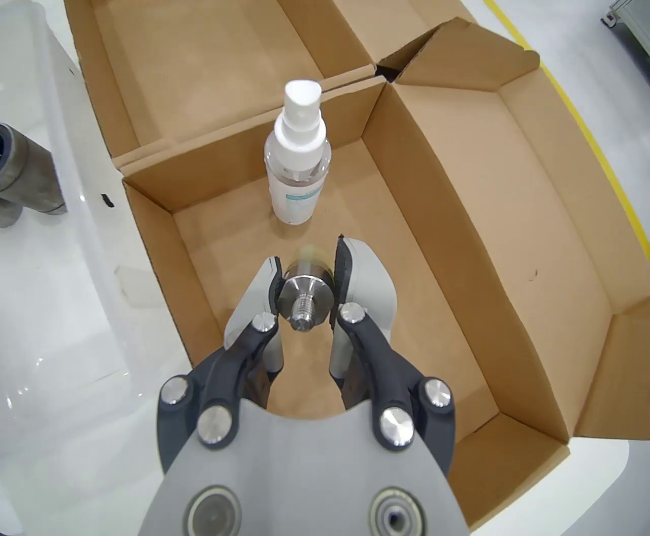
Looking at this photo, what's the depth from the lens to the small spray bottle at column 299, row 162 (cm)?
Approximately 12.8 centimetres.
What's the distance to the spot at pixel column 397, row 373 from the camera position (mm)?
71 millimetres or so.
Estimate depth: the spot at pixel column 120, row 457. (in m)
Roughly 0.193 metres.
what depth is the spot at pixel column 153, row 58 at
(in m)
Estimated at 0.241 metres.
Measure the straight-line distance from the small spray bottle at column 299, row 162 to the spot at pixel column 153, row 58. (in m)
Close to 0.256 metres.
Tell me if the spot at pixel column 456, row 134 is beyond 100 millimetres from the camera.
Yes
